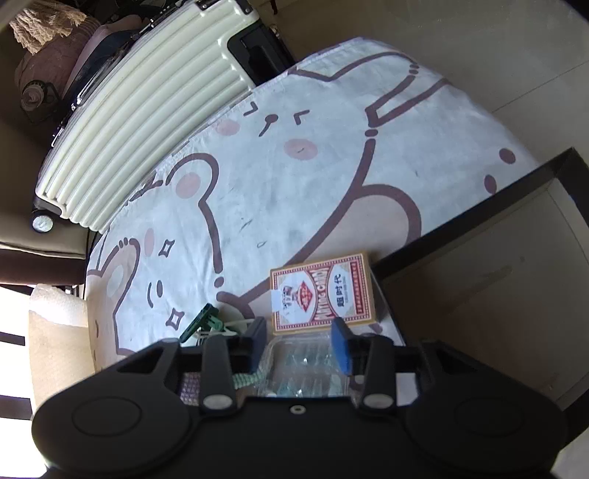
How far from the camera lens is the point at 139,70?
0.837ft

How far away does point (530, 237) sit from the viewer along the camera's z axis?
17.2 centimetres

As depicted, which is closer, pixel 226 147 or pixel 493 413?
pixel 493 413

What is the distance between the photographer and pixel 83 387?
0.159 ft

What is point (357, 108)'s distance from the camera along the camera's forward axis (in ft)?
0.91

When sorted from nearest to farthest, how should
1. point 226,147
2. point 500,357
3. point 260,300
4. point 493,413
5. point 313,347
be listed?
point 493,413, point 500,357, point 313,347, point 260,300, point 226,147

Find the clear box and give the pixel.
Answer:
(302,356)

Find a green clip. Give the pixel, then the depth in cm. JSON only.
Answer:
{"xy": [206, 321], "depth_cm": 26.0}

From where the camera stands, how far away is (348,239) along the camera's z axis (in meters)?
0.24

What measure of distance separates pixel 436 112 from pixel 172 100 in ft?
1.14

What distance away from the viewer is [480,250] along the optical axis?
0.19 m

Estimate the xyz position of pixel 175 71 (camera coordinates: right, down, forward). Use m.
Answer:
(-0.170, -0.251, 0.285)

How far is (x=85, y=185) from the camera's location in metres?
0.35

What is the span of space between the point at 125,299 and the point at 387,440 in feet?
1.41

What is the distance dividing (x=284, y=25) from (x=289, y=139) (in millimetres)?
826

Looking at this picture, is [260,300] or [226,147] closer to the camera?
[260,300]

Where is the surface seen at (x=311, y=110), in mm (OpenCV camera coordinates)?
(13, -178, 305)

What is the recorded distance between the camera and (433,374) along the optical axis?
6.6 cm

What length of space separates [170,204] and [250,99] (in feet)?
0.62

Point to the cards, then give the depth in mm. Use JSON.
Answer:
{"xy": [322, 291], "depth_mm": 219}
